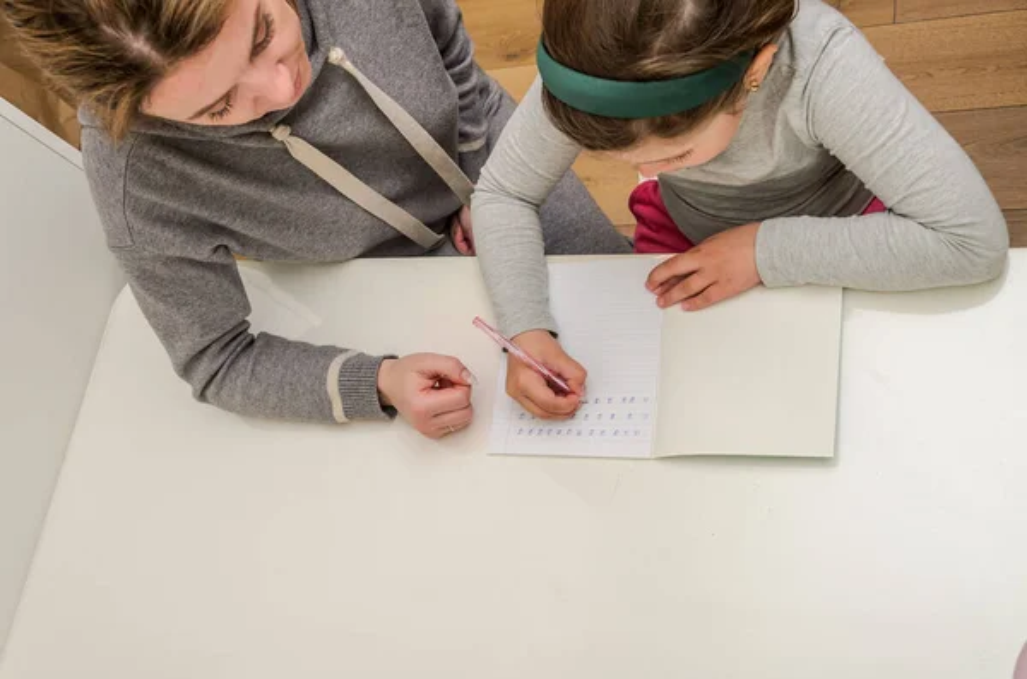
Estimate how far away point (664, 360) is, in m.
0.83
